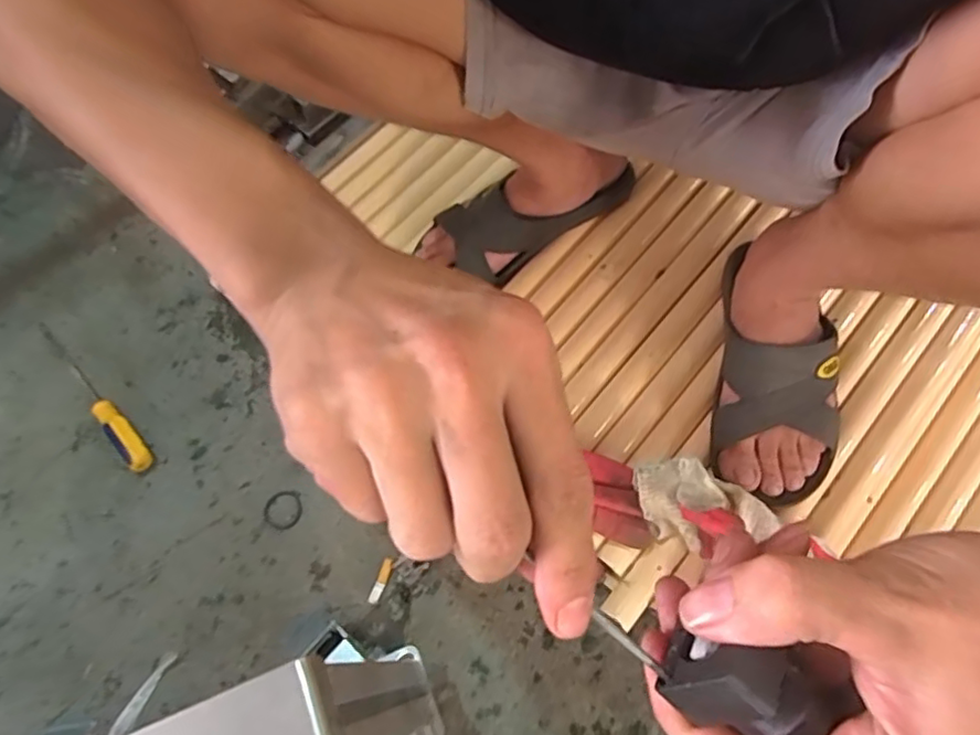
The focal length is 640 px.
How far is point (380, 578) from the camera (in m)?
0.554
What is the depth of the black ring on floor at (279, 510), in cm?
59.3
